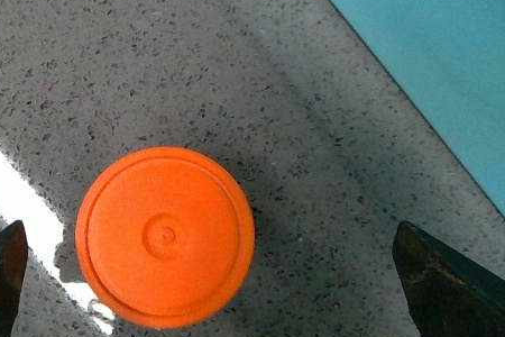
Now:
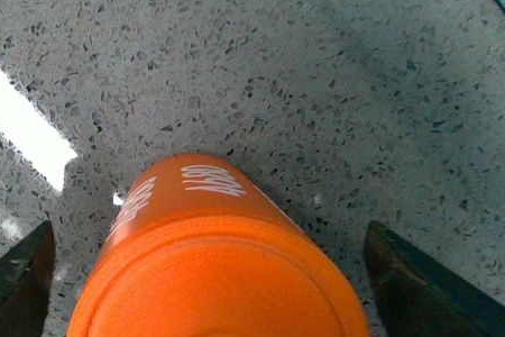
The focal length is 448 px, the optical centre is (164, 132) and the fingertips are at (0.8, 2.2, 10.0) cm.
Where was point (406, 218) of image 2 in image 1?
[319, 209]
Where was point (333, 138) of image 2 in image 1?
[264, 148]
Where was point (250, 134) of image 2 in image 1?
[203, 144]
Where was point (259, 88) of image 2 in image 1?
[210, 110]
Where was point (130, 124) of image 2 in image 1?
[115, 134]
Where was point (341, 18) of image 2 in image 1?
[267, 63]
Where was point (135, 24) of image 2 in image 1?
[121, 63]
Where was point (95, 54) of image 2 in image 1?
[92, 83]
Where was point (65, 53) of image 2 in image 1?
[70, 82]
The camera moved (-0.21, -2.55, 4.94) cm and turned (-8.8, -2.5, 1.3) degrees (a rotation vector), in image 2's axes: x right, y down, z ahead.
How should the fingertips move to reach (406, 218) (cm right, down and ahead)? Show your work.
In image 1: (319, 209)
Lens distortion: small
Without the rotation = (319, 209) rotated by (8.8, 2.5, -1.3) degrees = (340, 136)
Shift in y = 136 - 218 = -82 px
Pixels from centre = 136 - 132 = 4 px
Depth = (focal length * move down - pixels from centre * move ahead) / shift = (448 * (-2.55) - 4 * 4.94) / (-82) = (-1142.4 - 19.76) / (-82) = -1162.16 / (-82) = 14.2 cm
Right of the camera = (x - centre x) * depth / focal length = (406 - 164) * 14.2 / 448 = 7.7 cm
Down from the camera = (y - centre y) * depth / focal length = (218 - 132) * 14.2 / 448 = 2.7 cm
Offset = (right, down, depth) - fingertips = (7.7, 2.7, 14.2) - (0.8, 2.2, 10.0) = (6.9, 0.5, 4.2) cm
Would closing now pinch that exact spot? no
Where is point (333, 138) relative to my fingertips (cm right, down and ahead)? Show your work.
In image 1: (264, 148)
Lens distortion: small
Without the rotation = (264, 148) rotated by (8.8, 2.5, -1.3) degrees = (285, 76)
Shift in y = 76 - 138 = -62 px
Pixels from centre = 76 - 132 = -56 px
Depth = (focal length * move down - pixels from centre * move ahead) / shift = (448 * (-2.55) - (-56) * 4.94) / (-62) = (-1142.4 - (-276.64)) / (-62) = -865.76 / (-62) = 14.0 cm
Right of the camera = (x - centre x) * depth / focal length = (333 - 164) * 14.0 / 448 = 5.3 cm
Down from the camera = (y - centre y) * depth / focal length = (138 - 132) * 14.0 / 448 = 0.2 cm
Offset = (right, down, depth) - fingertips = (5.3, 0.2, 14.0) - (0.8, 2.2, 10.0) = (4.5, -2.0, 4.0) cm
Would closing now pinch that exact spot? no
